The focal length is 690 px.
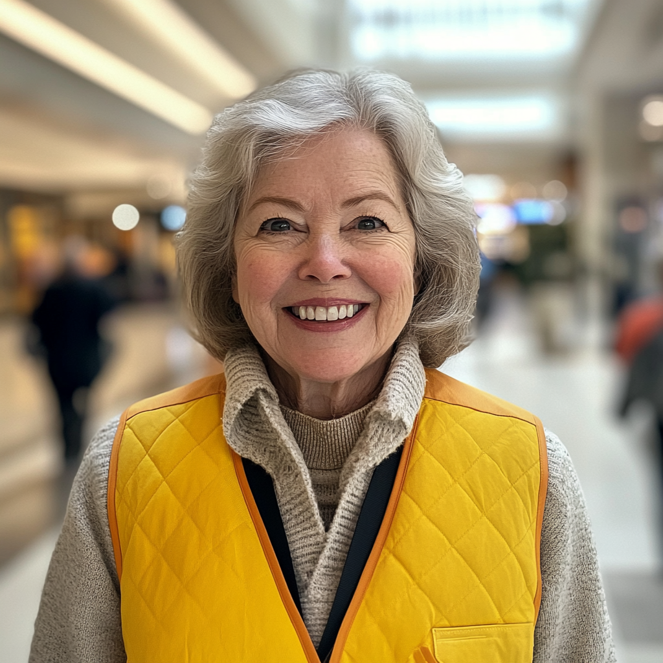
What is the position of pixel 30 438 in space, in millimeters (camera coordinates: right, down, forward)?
(-2265, 807, 5211)

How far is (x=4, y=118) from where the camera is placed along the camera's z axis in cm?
449

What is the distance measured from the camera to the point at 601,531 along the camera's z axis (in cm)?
439

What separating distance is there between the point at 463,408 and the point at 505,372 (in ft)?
29.1

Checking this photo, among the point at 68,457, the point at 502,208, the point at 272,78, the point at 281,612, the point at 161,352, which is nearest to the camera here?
the point at 281,612

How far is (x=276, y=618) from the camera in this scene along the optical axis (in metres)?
1.00

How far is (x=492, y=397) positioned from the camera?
3.97 ft

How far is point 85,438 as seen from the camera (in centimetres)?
545

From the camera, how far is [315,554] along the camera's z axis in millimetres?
1084

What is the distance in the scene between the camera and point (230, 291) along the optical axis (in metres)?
1.27

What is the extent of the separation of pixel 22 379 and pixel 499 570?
15.7 ft

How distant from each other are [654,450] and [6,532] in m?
4.00

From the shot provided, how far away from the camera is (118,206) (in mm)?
6512

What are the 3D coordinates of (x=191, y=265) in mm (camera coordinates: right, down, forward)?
(-246, -117, 1215)

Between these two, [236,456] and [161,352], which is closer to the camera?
[236,456]

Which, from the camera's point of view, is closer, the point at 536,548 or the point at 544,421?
the point at 536,548

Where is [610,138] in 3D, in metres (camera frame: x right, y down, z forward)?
(4.48, -3.09, 11.12)

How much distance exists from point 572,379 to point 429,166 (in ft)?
27.5

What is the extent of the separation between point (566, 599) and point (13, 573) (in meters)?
3.45

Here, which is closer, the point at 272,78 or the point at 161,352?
the point at 272,78

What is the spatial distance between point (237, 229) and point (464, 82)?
9.98m

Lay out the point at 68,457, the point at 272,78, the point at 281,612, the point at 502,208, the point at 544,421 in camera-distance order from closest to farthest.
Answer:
the point at 281,612
the point at 272,78
the point at 68,457
the point at 544,421
the point at 502,208

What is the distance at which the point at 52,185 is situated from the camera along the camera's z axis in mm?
5445
